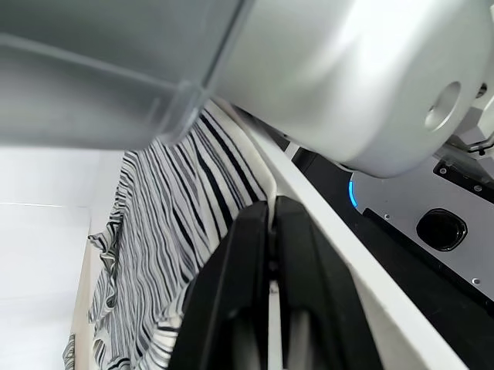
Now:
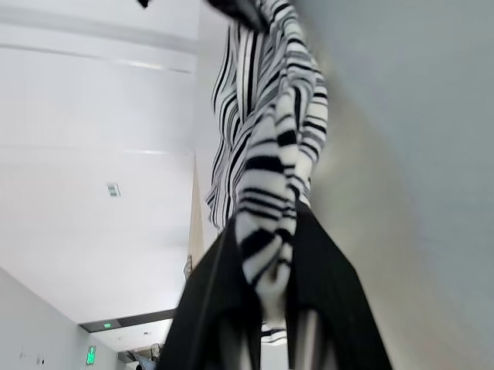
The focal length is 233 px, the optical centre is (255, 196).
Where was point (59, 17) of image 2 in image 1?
out of view
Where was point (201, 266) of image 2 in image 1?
on the gripper
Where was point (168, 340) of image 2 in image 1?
on the gripper
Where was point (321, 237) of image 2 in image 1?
on the gripper
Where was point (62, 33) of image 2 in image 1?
out of view
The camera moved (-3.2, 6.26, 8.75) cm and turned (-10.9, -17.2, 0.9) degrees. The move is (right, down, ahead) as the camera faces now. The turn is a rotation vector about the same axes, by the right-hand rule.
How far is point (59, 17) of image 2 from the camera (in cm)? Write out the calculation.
Same point in image 1: out of view, so can't triangulate
Depth by eye ≈ 83.1 cm
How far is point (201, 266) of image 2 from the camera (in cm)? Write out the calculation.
Same point in image 1: it moves with the camera, so can't triangulate
Depth by eye ≈ 6.3 cm
